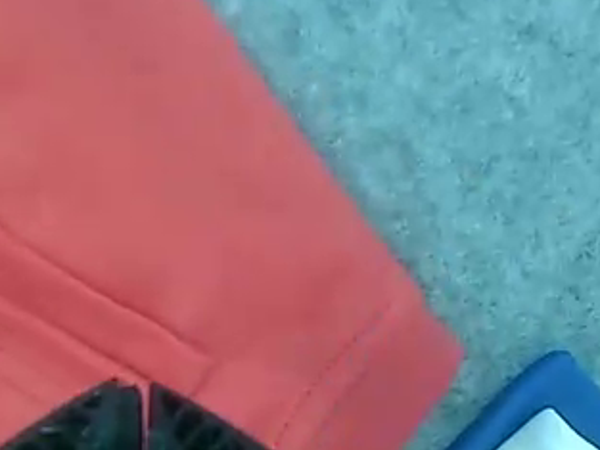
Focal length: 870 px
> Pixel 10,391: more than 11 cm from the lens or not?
yes
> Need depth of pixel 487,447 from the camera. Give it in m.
0.232
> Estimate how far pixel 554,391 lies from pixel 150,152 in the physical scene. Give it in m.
0.122
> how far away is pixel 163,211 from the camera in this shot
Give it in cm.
20.2
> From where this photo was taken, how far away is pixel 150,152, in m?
0.201
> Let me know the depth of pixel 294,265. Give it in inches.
8.3
